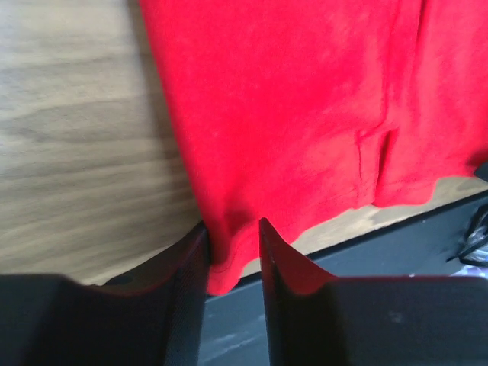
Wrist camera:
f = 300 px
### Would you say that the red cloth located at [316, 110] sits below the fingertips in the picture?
no

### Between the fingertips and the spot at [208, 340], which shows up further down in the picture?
the spot at [208, 340]

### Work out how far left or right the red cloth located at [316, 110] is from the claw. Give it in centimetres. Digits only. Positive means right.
3.9

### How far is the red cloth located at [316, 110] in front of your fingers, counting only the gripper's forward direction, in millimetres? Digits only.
36

